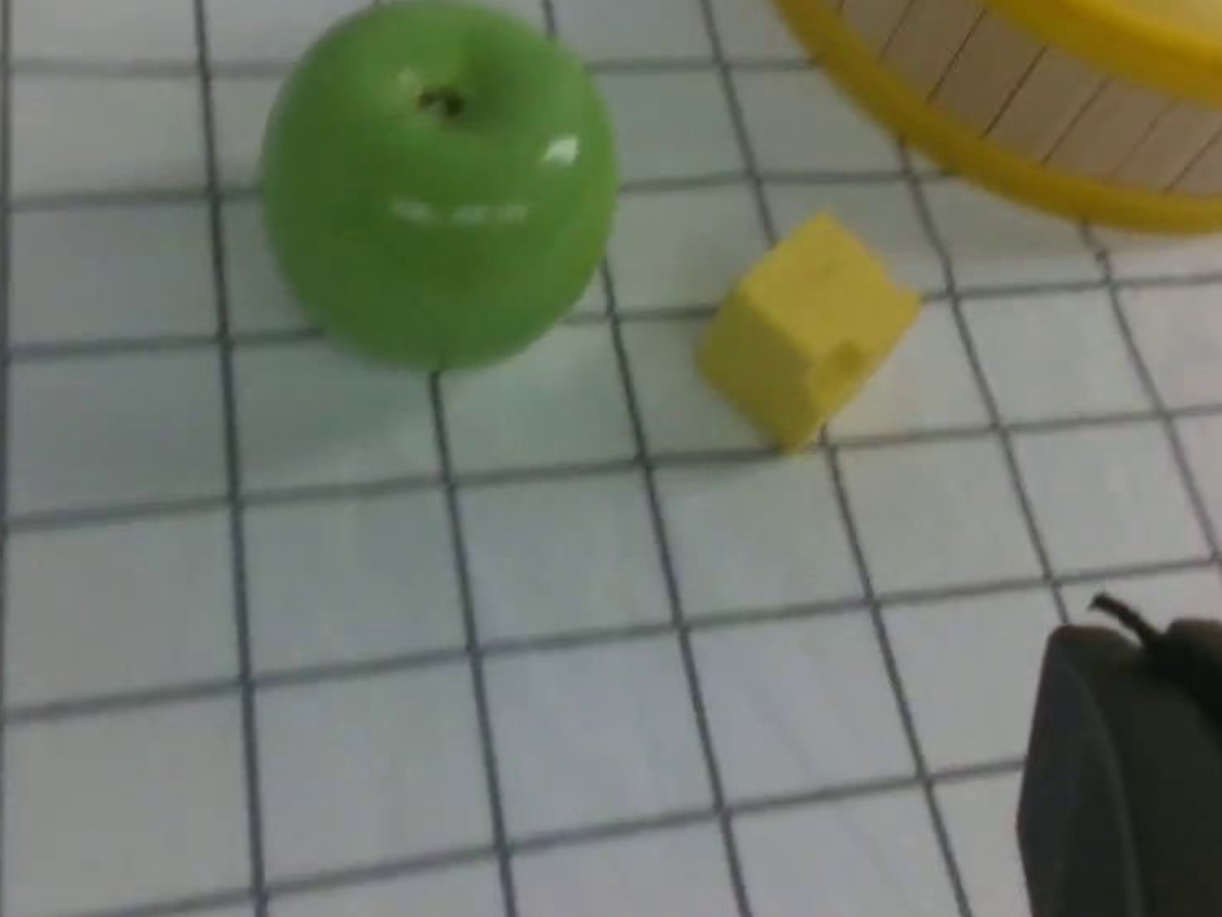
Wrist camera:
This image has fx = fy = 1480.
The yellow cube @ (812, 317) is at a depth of 34 centimetres.
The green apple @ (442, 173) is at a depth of 30 centimetres.
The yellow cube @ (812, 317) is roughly 5 centimetres across.
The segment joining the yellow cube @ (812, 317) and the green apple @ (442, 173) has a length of 9 centimetres.
